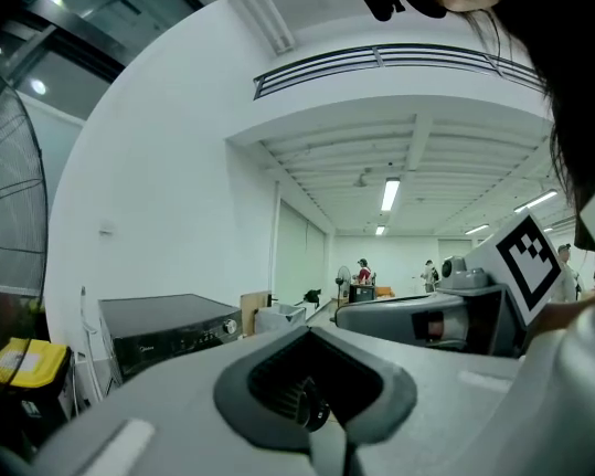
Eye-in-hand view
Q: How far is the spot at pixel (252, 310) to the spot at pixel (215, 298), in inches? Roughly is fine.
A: 23
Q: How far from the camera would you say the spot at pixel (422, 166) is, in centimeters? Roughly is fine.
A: 197
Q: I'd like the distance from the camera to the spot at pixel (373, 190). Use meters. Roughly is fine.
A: 2.99
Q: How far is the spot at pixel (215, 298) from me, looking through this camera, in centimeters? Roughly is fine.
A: 147
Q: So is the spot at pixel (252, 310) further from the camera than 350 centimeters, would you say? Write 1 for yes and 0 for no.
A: 0
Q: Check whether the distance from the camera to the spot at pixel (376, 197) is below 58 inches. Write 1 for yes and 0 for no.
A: 0
